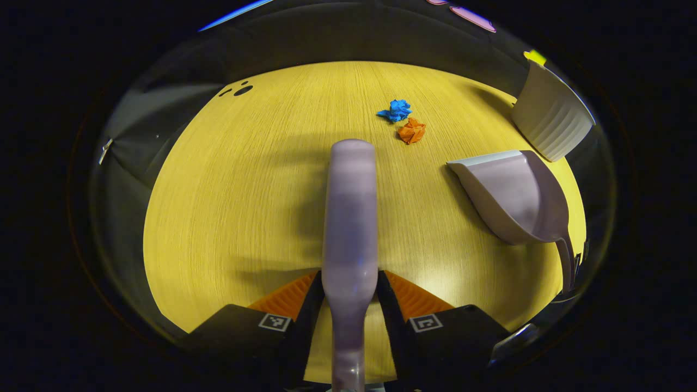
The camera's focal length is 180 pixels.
Which of these is closer to the viewer: point 378,328 or point 447,202? -> point 378,328
Estimate depth: point 484,189. Roughly is fine. -> 5 inches
Please determine how far apart point 378,328 and point 447,202 are. Roughly is fine. -> 6 inches
Work out how far point 483,248 is from point 381,232. Roughly is fine. -> 5 inches
